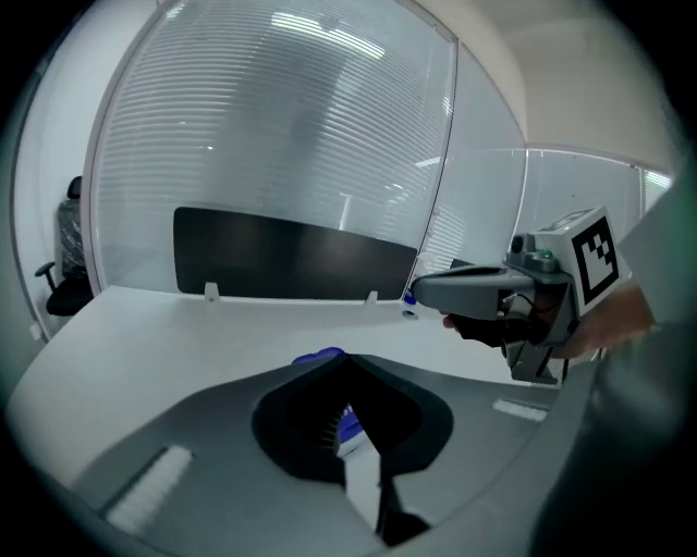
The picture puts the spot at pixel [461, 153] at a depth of five hundred fifty-one millimetres.
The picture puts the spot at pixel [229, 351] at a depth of two hundred fifty-nine millimetres.
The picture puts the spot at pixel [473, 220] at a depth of seven hundred forty millimetres.
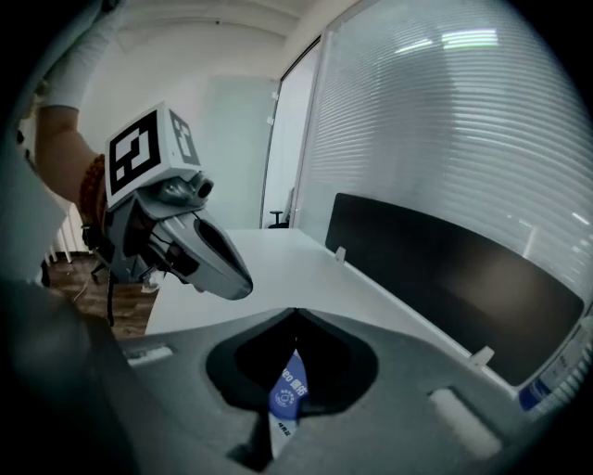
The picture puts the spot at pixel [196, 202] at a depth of one hundred twenty-five millimetres.
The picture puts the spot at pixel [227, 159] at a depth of one thousand two hundred seventy-four millimetres.
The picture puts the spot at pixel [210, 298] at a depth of two hundred sixty-four millimetres.
